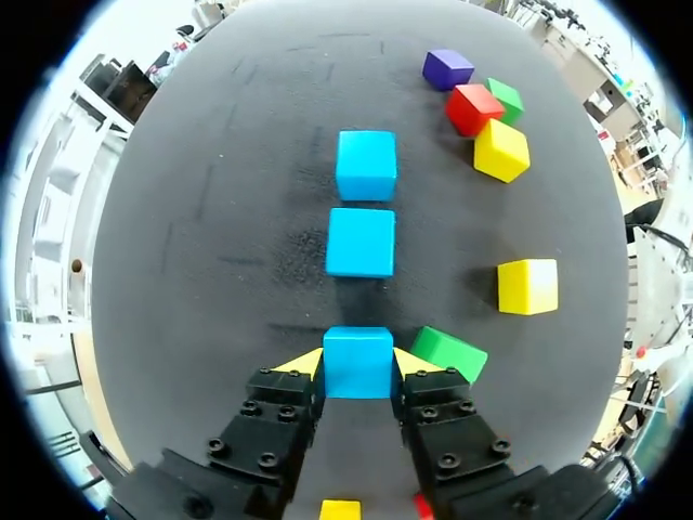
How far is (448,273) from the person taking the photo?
0.129 m

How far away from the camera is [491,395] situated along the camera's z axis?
0.391 feet

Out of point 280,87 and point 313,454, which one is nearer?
point 313,454

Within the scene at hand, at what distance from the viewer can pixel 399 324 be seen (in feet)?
0.415

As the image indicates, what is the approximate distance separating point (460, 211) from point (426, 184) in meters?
0.028

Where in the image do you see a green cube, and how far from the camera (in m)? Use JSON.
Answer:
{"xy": [449, 353], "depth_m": 0.096}

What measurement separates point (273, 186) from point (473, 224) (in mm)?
133

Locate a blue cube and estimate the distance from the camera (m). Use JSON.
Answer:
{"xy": [357, 363], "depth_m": 0.093}

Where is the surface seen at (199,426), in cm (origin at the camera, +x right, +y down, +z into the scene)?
(-12.8, 13.1, 11.7)

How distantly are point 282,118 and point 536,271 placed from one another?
0.202m

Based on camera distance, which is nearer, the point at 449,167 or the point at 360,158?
the point at 360,158

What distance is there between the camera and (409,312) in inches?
5.01

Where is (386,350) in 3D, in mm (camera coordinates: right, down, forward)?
(13, 37, 94)

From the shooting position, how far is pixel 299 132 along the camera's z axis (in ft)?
0.465

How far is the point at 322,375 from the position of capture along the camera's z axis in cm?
8.9

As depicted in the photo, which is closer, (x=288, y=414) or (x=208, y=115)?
(x=288, y=414)

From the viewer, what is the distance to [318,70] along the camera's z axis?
0.150 meters

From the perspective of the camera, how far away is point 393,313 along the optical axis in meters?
0.127

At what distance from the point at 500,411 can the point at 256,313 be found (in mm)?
185
